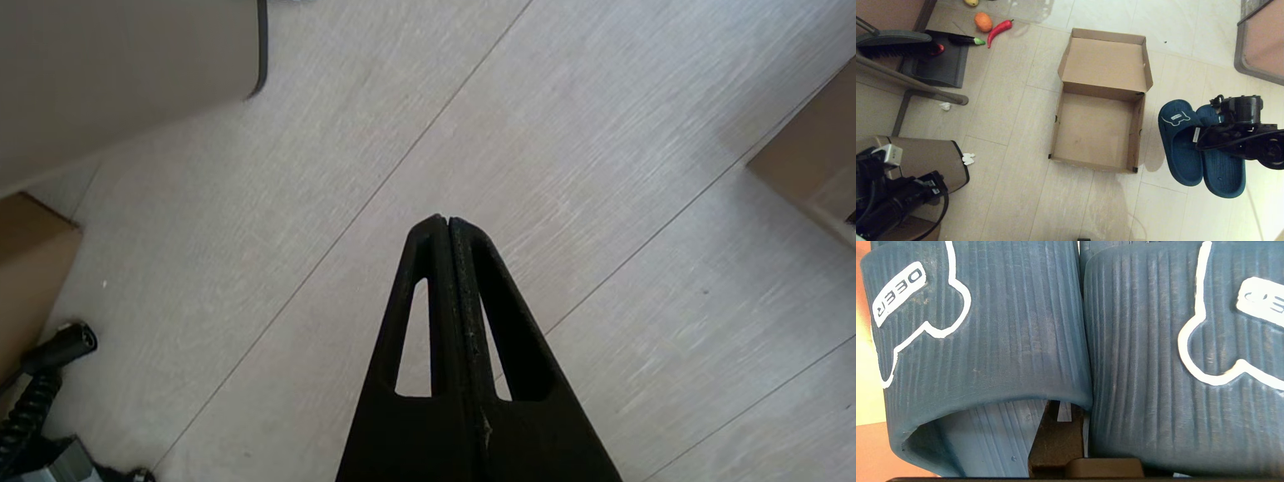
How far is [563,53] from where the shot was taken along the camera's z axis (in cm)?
42.4

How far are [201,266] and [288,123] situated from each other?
17.1cm

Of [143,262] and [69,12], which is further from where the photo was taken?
[143,262]

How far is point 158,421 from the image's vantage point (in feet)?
1.92

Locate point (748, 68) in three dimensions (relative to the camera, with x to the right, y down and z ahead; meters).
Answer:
(0.242, -0.131, 0.425)

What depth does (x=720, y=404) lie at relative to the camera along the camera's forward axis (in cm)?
54.8

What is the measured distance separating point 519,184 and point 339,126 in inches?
6.28

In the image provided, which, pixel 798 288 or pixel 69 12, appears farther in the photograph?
pixel 798 288

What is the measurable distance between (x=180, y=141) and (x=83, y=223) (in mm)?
139

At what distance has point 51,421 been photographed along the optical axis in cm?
59.9

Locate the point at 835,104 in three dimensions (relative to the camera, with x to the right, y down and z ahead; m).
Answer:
(0.288, -0.097, 0.400)

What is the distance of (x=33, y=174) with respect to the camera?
21.2 cm

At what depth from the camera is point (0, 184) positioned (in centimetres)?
19.5

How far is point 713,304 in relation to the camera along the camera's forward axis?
1.659 ft

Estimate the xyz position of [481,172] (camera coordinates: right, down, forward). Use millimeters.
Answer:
(43, -58, 464)

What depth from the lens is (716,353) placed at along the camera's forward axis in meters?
0.53

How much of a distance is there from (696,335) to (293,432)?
423mm

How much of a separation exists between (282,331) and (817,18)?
1.680 feet

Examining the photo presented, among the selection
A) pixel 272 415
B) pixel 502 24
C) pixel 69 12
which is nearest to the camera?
pixel 69 12

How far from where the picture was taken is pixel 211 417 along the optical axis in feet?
1.90

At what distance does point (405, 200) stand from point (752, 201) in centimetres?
29.3

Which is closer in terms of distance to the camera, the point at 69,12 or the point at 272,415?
the point at 69,12

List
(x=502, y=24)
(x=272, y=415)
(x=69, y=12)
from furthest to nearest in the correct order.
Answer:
1. (x=272, y=415)
2. (x=502, y=24)
3. (x=69, y=12)
